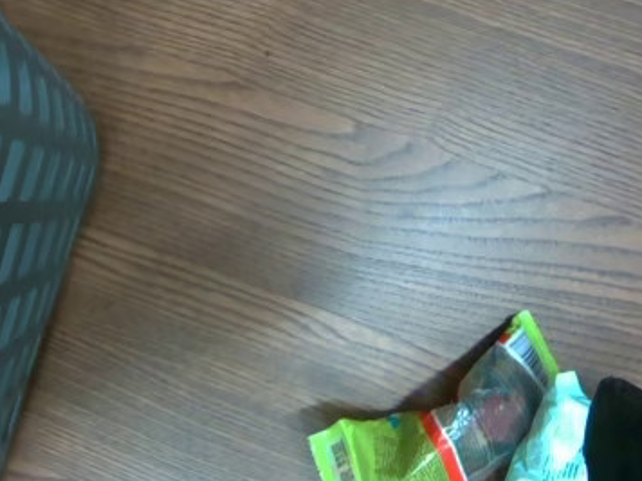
Query: How far are the tips of the gripper jaws from the packet seen at 410,465, in millimeters? Format: JSON
Result: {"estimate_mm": 277}
